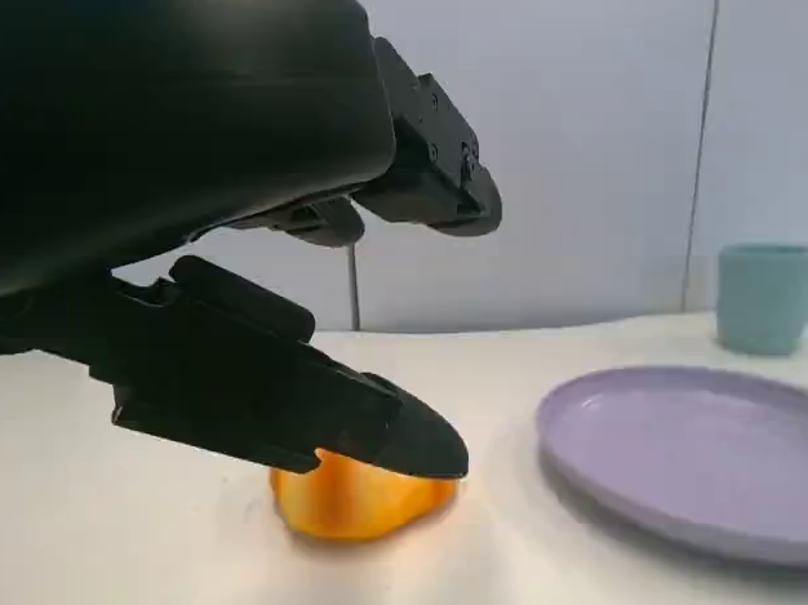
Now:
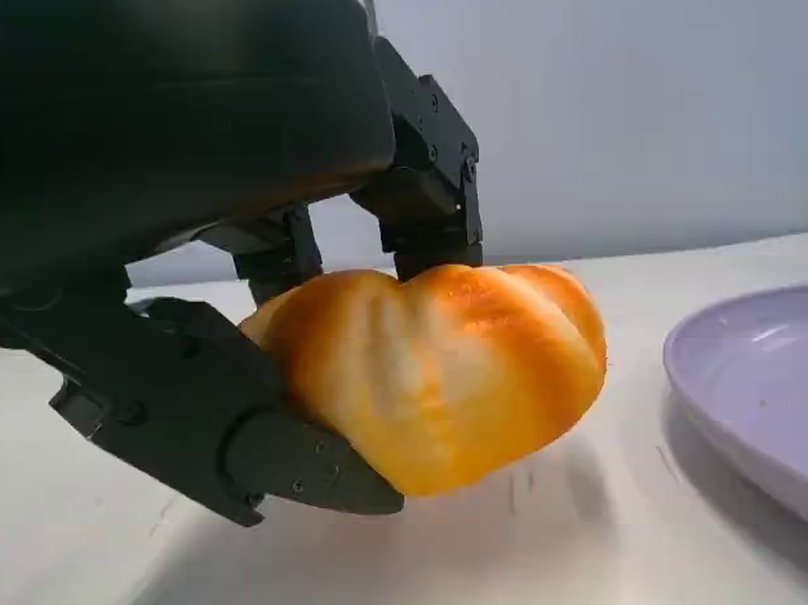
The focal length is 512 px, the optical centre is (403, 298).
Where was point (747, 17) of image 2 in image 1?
[617, 162]
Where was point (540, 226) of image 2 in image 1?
[474, 301]
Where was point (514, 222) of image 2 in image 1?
[454, 297]
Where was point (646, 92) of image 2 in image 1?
[550, 207]
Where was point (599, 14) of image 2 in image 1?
[518, 152]
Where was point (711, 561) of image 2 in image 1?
[574, 525]
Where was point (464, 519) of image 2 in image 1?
[445, 513]
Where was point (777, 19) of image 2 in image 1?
[635, 165]
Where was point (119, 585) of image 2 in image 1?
[249, 560]
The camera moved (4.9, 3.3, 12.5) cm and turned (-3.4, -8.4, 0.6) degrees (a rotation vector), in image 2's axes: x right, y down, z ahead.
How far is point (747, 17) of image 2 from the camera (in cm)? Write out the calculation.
Match in image 1: (617, 162)
Lens distortion: small
With the camera's turn undone = (617, 162) rotated by (3.4, 8.4, -0.6) degrees = (715, 114)
Disparity in y = 114 - 17 = 97 px
Pixels from centre = 114 - 298 = -184 px
Depth = (focal length * move down - pixels from centre * move ahead) / disparity = (512 * 3.3 - (-184) * 12.5) / 97 = (1689.6 - (-2300)) / 97 = 3989.6 / 97 = 41.1 cm
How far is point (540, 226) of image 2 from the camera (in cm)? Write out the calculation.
Match in image 1: (474, 301)
Lens distortion: small
With the camera's turn undone = (474, 301) rotated by (3.4, 8.4, -0.6) degrees = (553, 269)
Disparity in y = 269 - 226 = 43 px
Pixels from centre = 269 - 298 = -29 px
Depth = (focal length * move down - pixels from centre * move ahead) / disparity = (512 * 3.3 - (-29) * 12.5) / 43 = (1689.6 - (-362.5)) / 43 = 2052.1 / 43 = 47.7 cm
